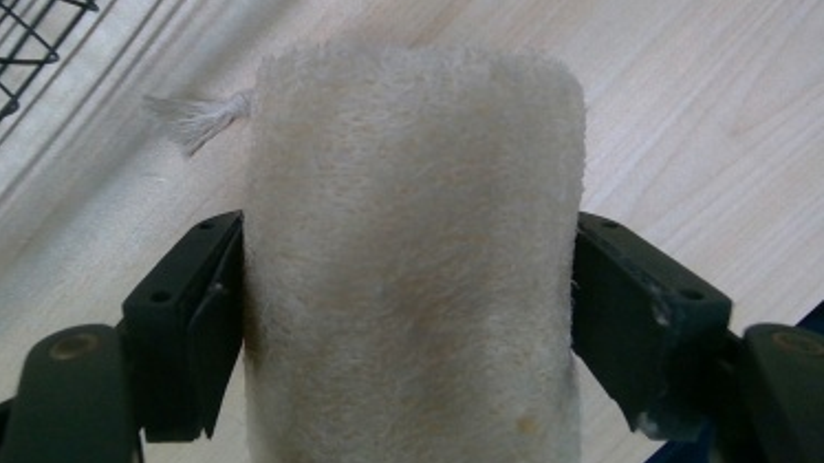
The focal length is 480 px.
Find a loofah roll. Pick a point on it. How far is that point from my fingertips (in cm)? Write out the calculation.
Where the fingertips would meet: at (400, 239), depth: about 11.2 cm
Loofah roll: at (417, 155), depth: about 6.6 cm
Ahead = object depth - fingertip depth = 6.6 - 11.2 = -4.6 cm
Right of the fingertips: about -0.2 cm
Down from the fingertips: about -1.4 cm
Total distance = sqrt(ahead^2 + right^2 + down^2) = sqrt((-4.6)^2 + (-0.2)^2 + (-1.4)^2) = 4.8 cm
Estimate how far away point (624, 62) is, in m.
0.12
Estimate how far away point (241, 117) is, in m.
0.11
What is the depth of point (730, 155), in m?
0.13
